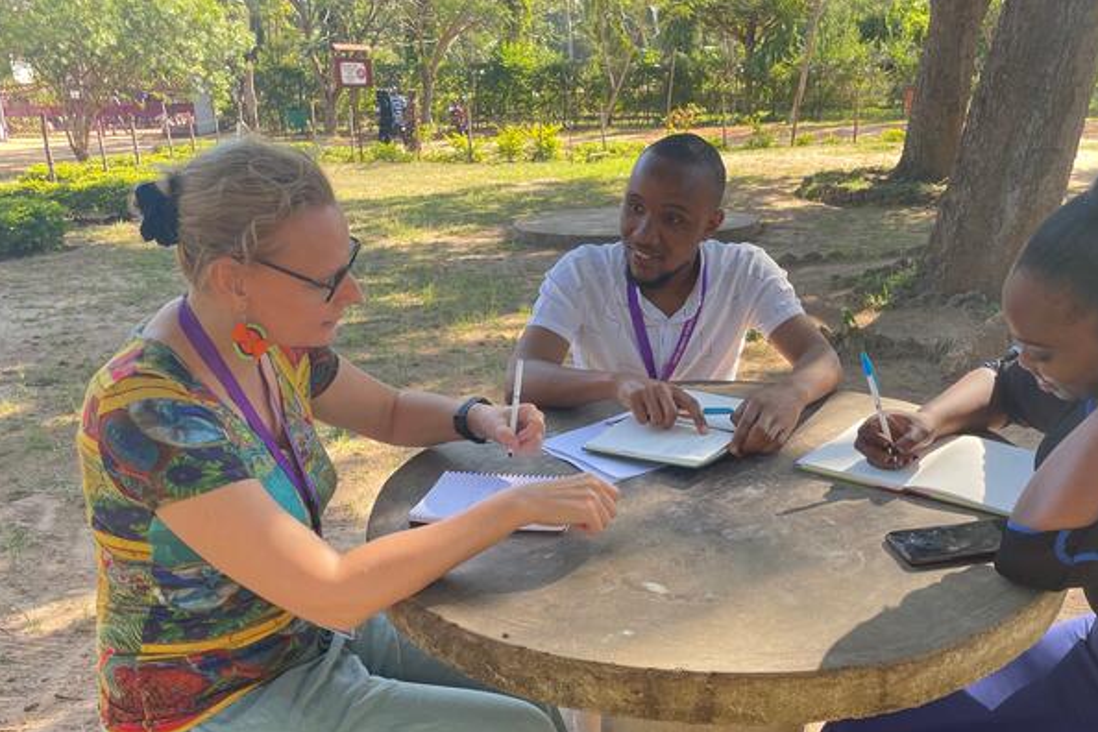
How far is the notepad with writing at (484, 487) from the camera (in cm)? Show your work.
Edge pixels: (408, 519), (565, 527)
Actual size ~ 27.0 cm
Apparent size = sqrt((565 - 408)**2 + (527 - 519)**2) = 157 px
Focal length ~ 1060 px
Distance from the camera = focal length * actual size / apparent size = 1060 * 27.0 / 157 = 182.3 cm
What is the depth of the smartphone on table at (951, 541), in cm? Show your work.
Edge pixels: (884, 547), (1002, 531)
Actual size ~ 17.8 cm
Apparent size = sqrt((1002 - 884)**2 + (547 - 531)**2) = 119 px
Distance from the camera = focal length * actual size / apparent size = 1060 * 17.8 / 119 = 158.6 cm
